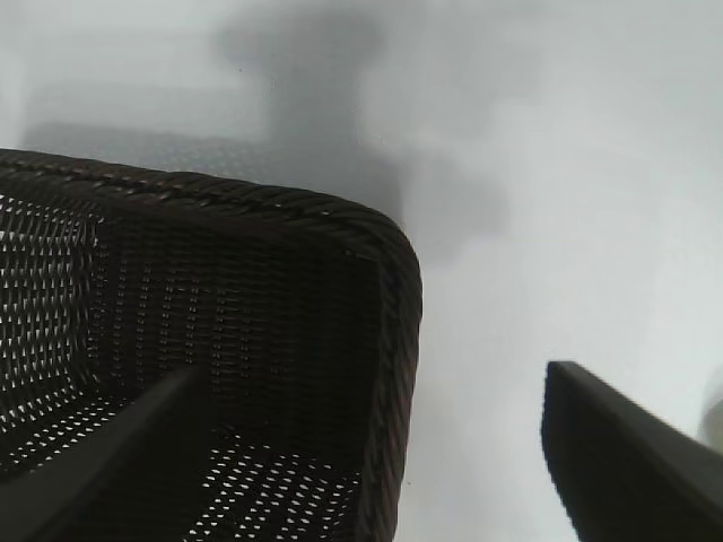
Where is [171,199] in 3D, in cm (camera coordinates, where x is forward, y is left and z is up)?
(25.2, 8.4, 2.6)

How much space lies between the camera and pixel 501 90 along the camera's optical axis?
321 mm

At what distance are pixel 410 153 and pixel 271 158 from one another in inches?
3.53

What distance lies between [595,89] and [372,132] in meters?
0.123

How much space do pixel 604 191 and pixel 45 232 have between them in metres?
0.344

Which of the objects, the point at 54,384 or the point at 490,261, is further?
the point at 54,384

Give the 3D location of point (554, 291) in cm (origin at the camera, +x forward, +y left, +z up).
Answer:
(30.8, -10.0, -1.8)

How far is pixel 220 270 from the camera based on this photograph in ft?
1.213

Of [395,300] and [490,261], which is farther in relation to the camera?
[490,261]

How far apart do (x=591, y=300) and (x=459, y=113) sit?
0.125m

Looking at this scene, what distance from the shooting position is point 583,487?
4.07 inches

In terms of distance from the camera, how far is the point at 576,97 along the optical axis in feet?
1.011

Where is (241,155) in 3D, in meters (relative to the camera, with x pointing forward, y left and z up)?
(0.371, 0.079, 0.066)

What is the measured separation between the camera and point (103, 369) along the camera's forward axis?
39.7cm

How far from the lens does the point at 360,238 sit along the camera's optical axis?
220 millimetres

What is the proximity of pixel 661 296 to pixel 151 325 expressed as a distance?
305mm

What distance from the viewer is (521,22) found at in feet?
1.047

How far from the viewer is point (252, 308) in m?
0.362

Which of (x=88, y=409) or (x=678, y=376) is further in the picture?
(x=88, y=409)

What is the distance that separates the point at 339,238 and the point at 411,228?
0.379ft

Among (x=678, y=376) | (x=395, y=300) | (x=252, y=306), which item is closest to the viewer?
(x=395, y=300)

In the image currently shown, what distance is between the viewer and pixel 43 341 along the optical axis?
15.18 inches

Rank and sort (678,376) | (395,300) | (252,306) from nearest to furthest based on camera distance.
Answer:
(395,300) → (678,376) → (252,306)
